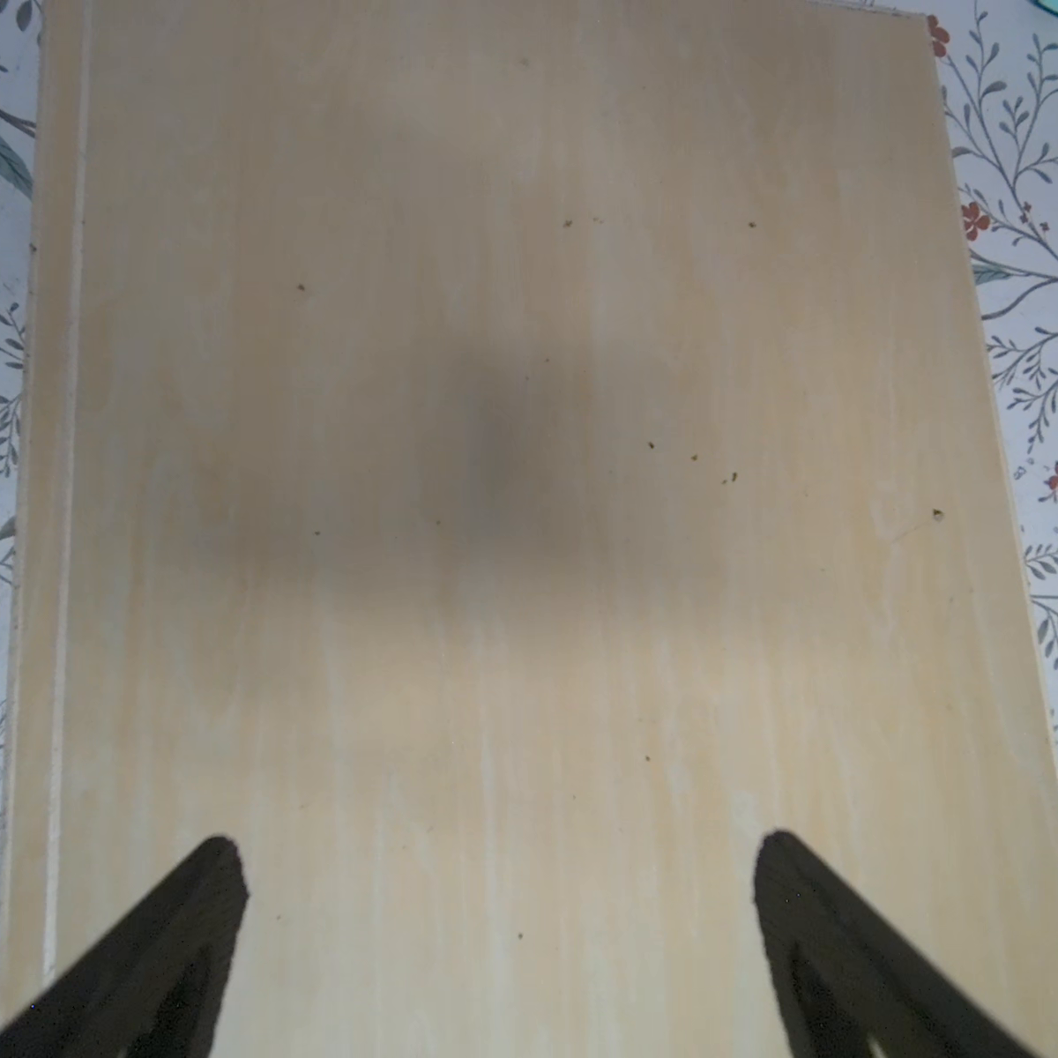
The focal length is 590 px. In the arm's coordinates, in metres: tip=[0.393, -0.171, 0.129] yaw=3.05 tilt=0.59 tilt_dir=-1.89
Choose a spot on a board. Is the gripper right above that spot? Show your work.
Board: at (521, 575)
Going straight down, the gripper lands at: (458, 754)
Error right in the picture: about 0.019 m
Error up in the picture: about 0.046 m
Picture right, in the arm's axes = (cos(yaw), sin(yaw)) = (cos(3.05), sin(3.05)) = (-0.996, 0.091)
Picture up, in the arm's axes = (-sin(yaw), cos(yaw)) = (-0.091, -0.996)
Move = error right * picture right + error up * picture up = 0.019 * (-0.996, 0.091) + 0.046 * (-0.091, -0.996) = (-0.023, -0.044) m
Target = tip + move = (0.393, -0.171) + (-0.023, -0.044) = (0.370, -0.215) m
Distance to move = sqrt((-0.023)^2 + (-0.044)^2) = 0.050 m
Lined up (within 0.02 m)? 0.050 >= 0.02, so no
